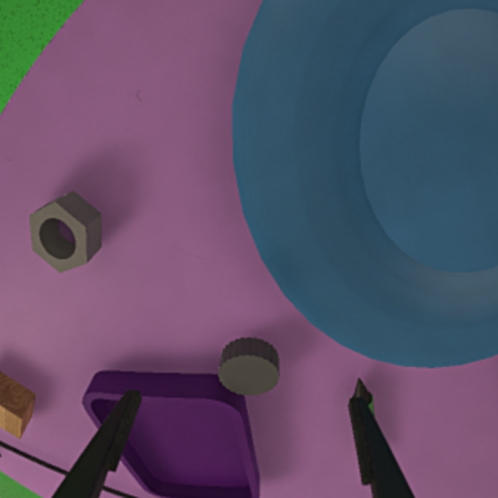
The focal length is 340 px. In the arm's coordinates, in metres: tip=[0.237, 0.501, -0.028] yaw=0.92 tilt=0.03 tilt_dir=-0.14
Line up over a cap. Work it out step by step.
Cap: pixel (249, 366)
Where the gripper would land: (248, 320)
Error right in the picture ≈ 0.000 m
Error up in the picture ≈ -0.016 m
Picture right, in the arm's axes = (cos(yaw), sin(yaw)) = (cos(0.92), sin(0.92)) = (0.606, 0.796)
Picture up, in the arm's axes = (-sin(yaw), cos(yaw)) = (-0.796, 0.606)
Move = error right × picture right + error up × picture up = 0.000 × (0.606, 0.796) + (-0.016) × (-0.796, 0.606) = (0.013, -0.010) m
Goal = tip + move = (0.237, 0.501) + (0.013, -0.010) = (0.250, 0.491) m
Distance to move = √(0.013² + (-0.010)²) = 0.016 m
Already lined up (within 0.02 m)? 0.016 < 0.02, so yes
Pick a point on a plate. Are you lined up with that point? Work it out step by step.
Plate: pixel (436, 128)
Where the gripper would land: (248, 320)
Error right in the picture ≈ 0.064 m
Error up in the picture ≈ 0.080 m
Picture right, in the arm's axes = (cos(yaw), sin(yaw)) = (cos(0.92), sin(0.92)) = (0.606, 0.796)
Picture up, in the arm's axes = (-sin(yaw), cos(yaw)) = (-0.796, 0.606)
Move = error right × picture right + error up × picture up = 0.064 × (0.606, 0.796) + 0.080 × (-0.796, 0.606) = (-0.025, 0.099) m
Goal = tip + move = (0.237, 0.501) + (-0.025, 0.099) = (0.212, 0.600) m
Distance to move = √((-0.025)² + 0.099²) = 0.102 m
Lined up (within 0.02 m)? 0.102 ≥ 0.02, so no
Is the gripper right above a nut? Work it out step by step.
Nut: pixel (53, 237)
Where the gripper would land: (248, 320)
Error right in the picture ≈ -0.077 m
Error up in the picture ≈ 0.042 m
Picture right, in the arm's axes = (cos(yaw), sin(yaw)) = (cos(0.92), sin(0.92)) = (0.606, 0.796)
Picture up, in the arm's axes = (-sin(yaw), cos(yaw)) = (-0.796, 0.606)
Move = error right × picture right + error up × picture up = -0.077 × (0.606, 0.796) + 0.042 × (-0.796, 0.606) = (-0.080, -0.036) m
Goal = tip + move = (0.237, 0.501) + (-0.080, -0.036) = (0.157, 0.465) m
Distance to move = √((-0.080)² + (-0.036)²) = 0.088 m
Lined up (within 0.02 m)? 0.088 ≥ 0.02, so no
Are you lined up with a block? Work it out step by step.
Block: pixel (5, 401)
Where the gripper would land: (248, 320)
Error right in the picture ≈ -0.157 m
Error up in the picture ≈ -0.063 m
Picture right, in the arm's axes = (cos(yaw), sin(yaw)) = (cos(0.92), sin(0.92)) = (0.606, 0.796)
Picture up, in the arm's axes = (-sin(yaw), cos(yaw)) = (-0.796, 0.606)
Move = error right × picture right + error up × picture up = -0.157 × (0.606, 0.796) + (-0.063) × (-0.796, 0.606) = (-0.045, -0.163) m
Goal = tip + move = (0.237, 0.501) + (-0.045, -0.163) = (0.192, 0.338) m
Distance to move = √((-0.045)² + (-0.163)²) = 0.169 m
Lined up (within 0.02 m)? 0.169 ≥ 0.02, so no
